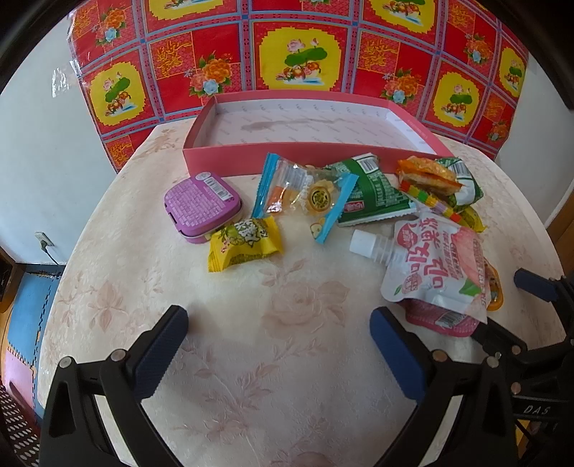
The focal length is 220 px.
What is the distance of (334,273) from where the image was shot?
0.415 ft

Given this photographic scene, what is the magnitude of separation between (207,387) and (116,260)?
107 mm

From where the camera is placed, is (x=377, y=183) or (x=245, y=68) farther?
(x=245, y=68)

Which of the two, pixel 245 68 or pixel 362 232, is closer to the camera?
pixel 362 232

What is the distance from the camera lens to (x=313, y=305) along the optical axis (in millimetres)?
115

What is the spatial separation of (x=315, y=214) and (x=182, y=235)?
8.6 centimetres

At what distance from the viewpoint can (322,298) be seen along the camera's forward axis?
118mm

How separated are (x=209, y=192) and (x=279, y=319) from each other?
0.313ft

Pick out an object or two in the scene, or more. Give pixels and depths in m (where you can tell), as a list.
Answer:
- purple tin (203, 207): 0.136 m
- clear blue-edged packet (305, 194)
- white-pink spout pouch (438, 266): 0.093 m
- green packet (373, 196): 0.129 m
- shallow pink box (251, 155): 0.164 m
- yellow packet (244, 243): 0.119 m

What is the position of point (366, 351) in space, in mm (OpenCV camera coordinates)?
(47, 56, 99)

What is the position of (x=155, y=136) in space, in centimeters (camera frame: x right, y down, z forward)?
(-17.0, -15.1, 24.3)

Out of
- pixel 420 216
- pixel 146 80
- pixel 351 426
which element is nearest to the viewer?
pixel 351 426

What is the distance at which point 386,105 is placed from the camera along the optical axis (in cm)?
26.8

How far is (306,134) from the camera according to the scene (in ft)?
0.745

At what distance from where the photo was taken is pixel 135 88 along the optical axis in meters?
0.217

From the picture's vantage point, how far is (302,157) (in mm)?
169

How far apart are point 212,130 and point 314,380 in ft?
0.886

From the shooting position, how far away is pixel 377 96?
0.260 meters
